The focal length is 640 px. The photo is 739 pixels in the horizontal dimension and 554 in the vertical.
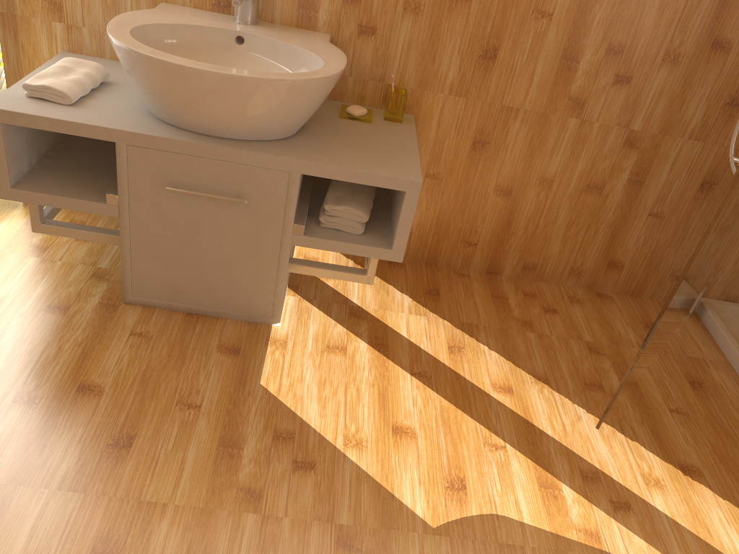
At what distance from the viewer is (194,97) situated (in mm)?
1588

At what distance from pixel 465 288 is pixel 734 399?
96 cm

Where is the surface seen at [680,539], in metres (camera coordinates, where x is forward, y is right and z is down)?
(1.61, 0.78, 0.66)

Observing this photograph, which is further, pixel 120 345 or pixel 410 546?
pixel 120 345

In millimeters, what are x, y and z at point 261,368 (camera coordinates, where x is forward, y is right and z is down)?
(1838, -310, 264)

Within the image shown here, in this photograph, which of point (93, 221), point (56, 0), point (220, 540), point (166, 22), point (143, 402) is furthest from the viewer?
point (93, 221)

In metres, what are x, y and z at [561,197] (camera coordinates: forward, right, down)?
(2.29, 0.69, -0.29)

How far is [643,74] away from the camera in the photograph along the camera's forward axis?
2.04 m

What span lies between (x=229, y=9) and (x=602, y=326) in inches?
65.5

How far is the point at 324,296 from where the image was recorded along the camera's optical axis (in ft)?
7.13

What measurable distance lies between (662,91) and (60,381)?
6.57 feet

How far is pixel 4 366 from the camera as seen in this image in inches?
65.9

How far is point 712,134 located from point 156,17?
1.81 metres

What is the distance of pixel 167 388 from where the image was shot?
171 cm

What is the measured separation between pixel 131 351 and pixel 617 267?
1771 mm

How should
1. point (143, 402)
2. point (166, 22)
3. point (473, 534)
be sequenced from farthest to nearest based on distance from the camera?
point (166, 22) > point (143, 402) > point (473, 534)

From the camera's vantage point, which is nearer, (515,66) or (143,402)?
(143,402)

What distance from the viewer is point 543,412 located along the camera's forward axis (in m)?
1.90

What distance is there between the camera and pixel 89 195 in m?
1.79

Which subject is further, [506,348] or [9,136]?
[506,348]

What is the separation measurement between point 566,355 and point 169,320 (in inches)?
50.8

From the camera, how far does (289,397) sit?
177 cm

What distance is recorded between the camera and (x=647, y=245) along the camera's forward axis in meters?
2.40
